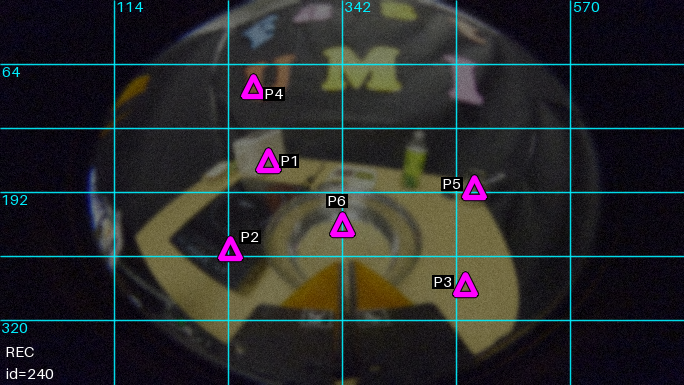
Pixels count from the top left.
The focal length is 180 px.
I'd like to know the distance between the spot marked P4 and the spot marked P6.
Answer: roughly 90.0 centimeters
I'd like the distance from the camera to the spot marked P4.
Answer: Estimated at 63.1 centimeters.
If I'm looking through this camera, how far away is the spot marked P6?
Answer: Somewhere near 37.2 centimeters.
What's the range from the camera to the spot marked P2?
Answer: Somewhere near 25.6 centimeters.
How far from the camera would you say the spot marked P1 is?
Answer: 60.3 centimeters.
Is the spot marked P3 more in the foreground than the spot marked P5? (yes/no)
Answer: Yes.
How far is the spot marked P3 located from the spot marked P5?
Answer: About 34.7 centimeters, straight-line.
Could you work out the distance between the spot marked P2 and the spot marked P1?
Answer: My estimate is 44.7 centimeters.
